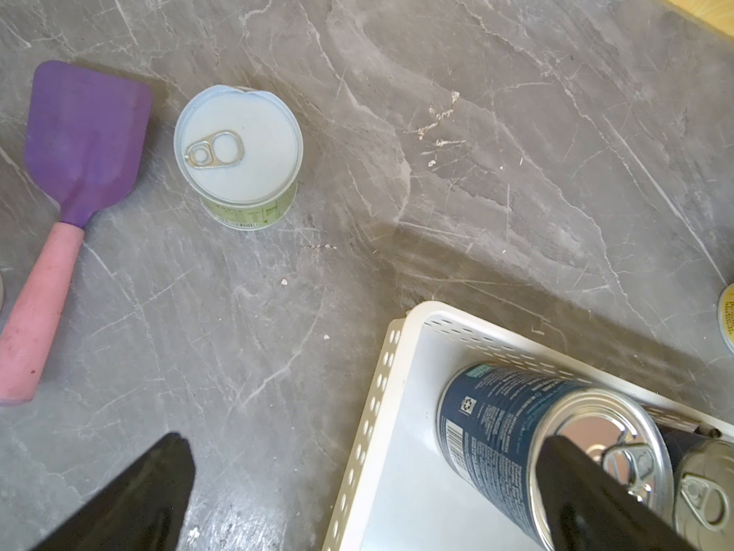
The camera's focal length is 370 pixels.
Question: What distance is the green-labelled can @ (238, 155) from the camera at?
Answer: The z-distance from the camera to the green-labelled can @ (238, 155) is 21.8 cm.

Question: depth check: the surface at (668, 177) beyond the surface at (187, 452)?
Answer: yes

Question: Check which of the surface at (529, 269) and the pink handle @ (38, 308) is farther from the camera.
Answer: Of the pair the surface at (529, 269) and the pink handle @ (38, 308), the one farther out is the surface at (529, 269).

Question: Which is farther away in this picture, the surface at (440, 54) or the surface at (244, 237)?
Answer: Between the surface at (440, 54) and the surface at (244, 237), the more distant from the lens is the surface at (440, 54).

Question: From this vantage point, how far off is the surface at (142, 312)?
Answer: The photo places the surface at (142, 312) at a depth of 25.1 cm.

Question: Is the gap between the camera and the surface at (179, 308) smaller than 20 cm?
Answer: no

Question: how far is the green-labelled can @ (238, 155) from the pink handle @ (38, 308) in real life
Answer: The 3D distance between the pink handle @ (38, 308) and the green-labelled can @ (238, 155) comes to 14.6 cm.

